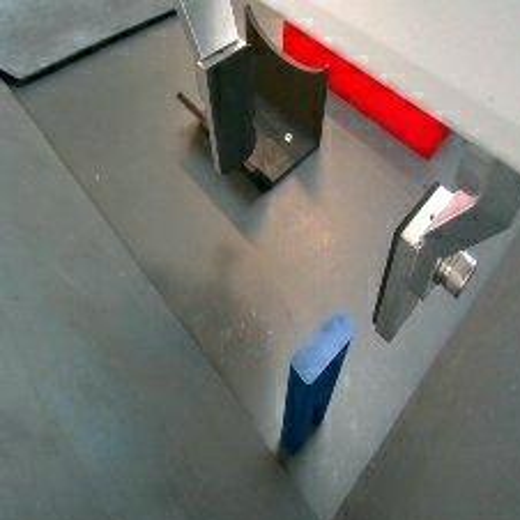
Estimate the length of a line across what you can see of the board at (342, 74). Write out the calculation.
Real span ≈ 22.9 cm
Edge pixels: (284, 32), (438, 144)
Span in pixels = √((438 - 284)² + (144 - 32)²) = 190 px
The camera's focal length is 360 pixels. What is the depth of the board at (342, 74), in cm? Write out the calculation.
Distance from the camera = focal length × real span / span in pixels = 360 × 22.9 / 190 = 43.4 cm
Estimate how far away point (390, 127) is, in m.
0.431
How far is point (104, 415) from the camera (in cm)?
19.2
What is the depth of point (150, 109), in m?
0.426
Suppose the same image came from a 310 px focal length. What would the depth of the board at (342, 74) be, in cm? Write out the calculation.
Distance from the camera = focal length × real span / span in pixels = 310 × 22.9 / 190 = 37.4 cm
